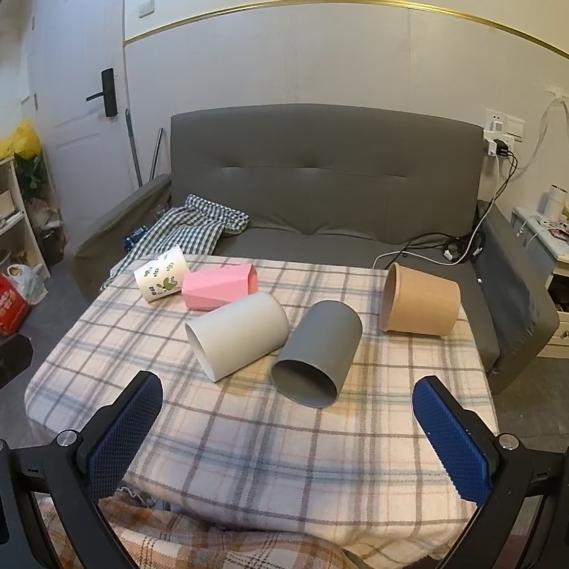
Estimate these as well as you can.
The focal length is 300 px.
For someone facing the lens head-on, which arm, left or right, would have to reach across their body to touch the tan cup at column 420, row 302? right
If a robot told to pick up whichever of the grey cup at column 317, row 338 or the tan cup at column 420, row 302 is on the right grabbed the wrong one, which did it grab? the grey cup
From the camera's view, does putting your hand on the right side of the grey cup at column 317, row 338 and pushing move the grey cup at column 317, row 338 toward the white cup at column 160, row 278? yes
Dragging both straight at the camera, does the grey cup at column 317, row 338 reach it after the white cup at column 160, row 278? no
